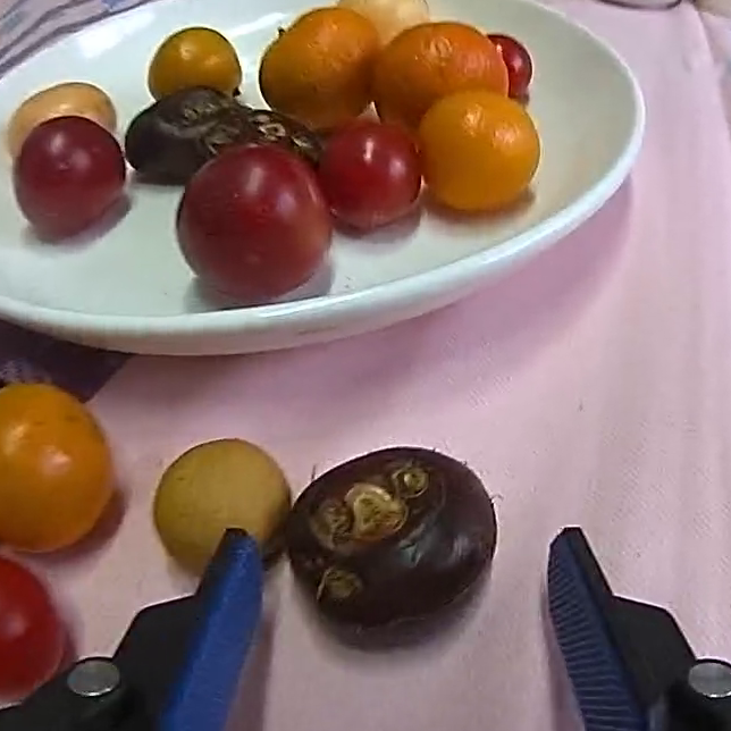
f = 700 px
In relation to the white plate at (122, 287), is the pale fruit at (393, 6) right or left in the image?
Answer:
right
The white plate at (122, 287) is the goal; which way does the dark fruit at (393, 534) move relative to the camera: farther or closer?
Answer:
farther
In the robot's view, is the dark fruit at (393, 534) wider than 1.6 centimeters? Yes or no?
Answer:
Yes
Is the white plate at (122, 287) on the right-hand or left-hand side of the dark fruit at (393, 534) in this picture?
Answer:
left
